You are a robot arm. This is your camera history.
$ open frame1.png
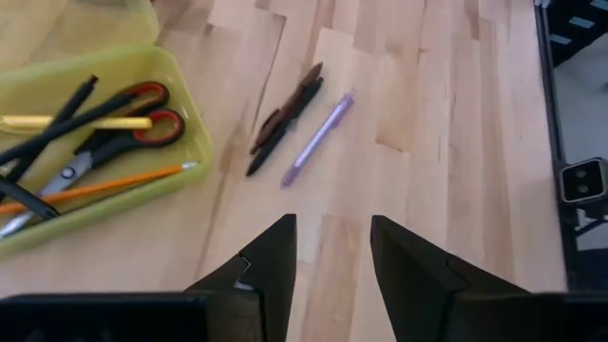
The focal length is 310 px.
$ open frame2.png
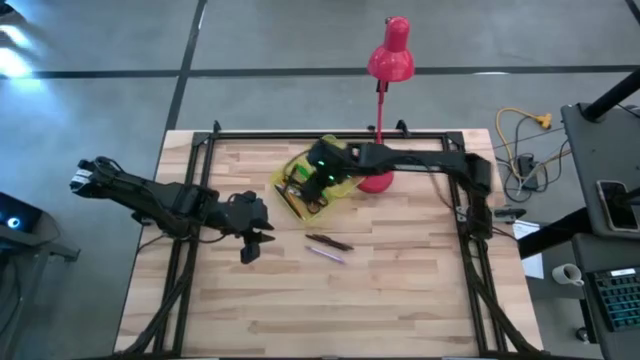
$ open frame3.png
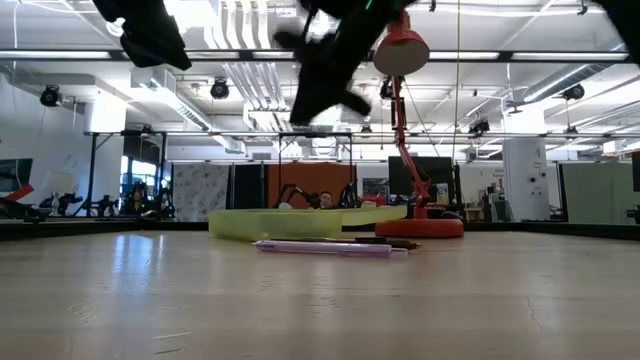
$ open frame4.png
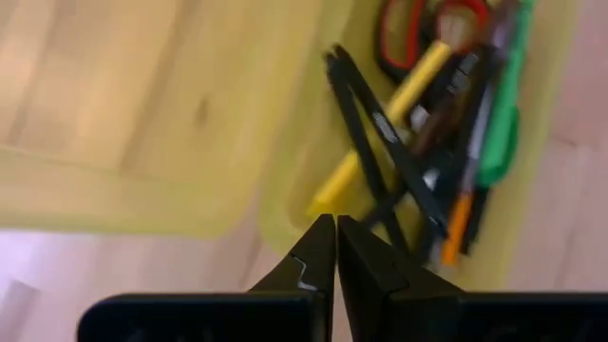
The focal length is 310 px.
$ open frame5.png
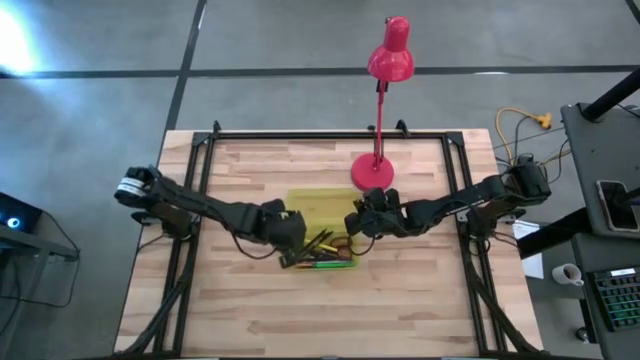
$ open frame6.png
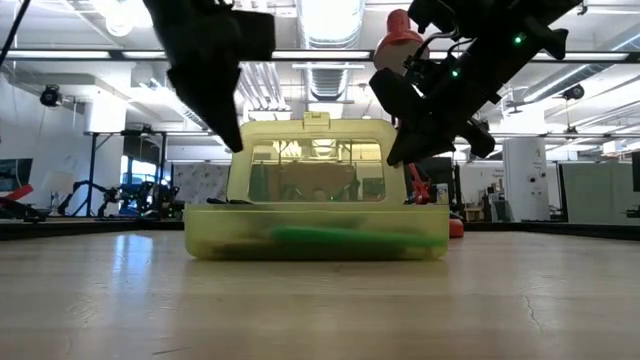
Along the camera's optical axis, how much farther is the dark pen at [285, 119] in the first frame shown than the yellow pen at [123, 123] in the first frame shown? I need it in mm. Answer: 55
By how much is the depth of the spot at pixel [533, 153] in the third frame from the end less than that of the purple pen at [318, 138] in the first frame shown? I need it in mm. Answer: 133
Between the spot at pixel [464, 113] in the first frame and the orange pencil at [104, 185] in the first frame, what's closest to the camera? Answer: orange pencil at [104, 185] in the first frame
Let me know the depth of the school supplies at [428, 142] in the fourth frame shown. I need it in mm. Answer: 185
